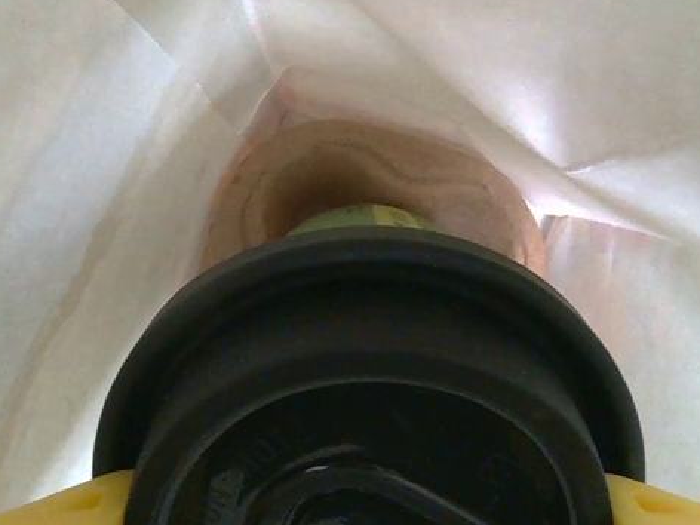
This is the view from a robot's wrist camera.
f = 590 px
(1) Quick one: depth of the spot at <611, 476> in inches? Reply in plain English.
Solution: Somewhere near 3.4 in.
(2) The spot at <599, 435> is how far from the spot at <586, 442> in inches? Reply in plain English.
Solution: Straight line: 0.8 in.
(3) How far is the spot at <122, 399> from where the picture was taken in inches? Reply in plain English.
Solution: Roughly 3.3 in from the viewpoint.
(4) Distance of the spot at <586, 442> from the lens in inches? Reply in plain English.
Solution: About 2.8 in.
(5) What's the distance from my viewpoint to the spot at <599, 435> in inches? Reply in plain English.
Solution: About 3.5 in from the camera.
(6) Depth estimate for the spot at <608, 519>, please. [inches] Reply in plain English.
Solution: Roughly 3.0 in from the viewpoint.
